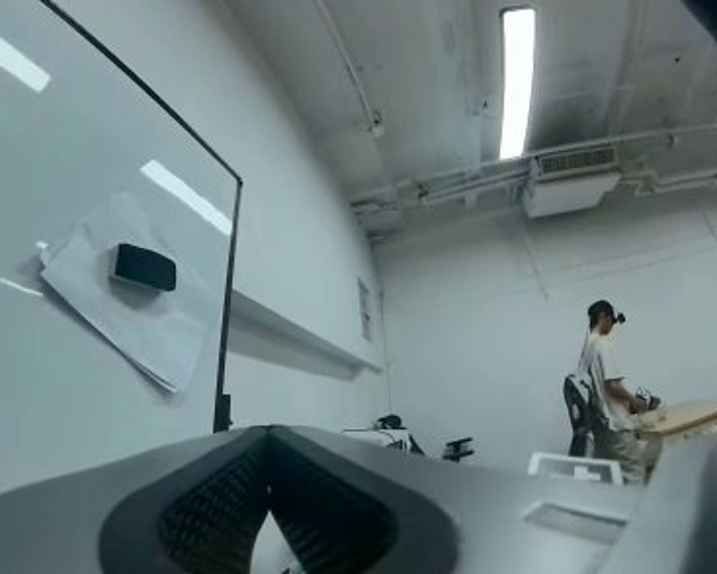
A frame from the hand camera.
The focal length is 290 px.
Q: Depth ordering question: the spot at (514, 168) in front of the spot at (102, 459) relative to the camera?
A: no
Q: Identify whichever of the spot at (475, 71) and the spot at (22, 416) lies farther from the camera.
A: spot at (475, 71)
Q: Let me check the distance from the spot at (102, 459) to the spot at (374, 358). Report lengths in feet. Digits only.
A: 8.4
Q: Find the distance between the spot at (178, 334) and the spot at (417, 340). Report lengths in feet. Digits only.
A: 9.8
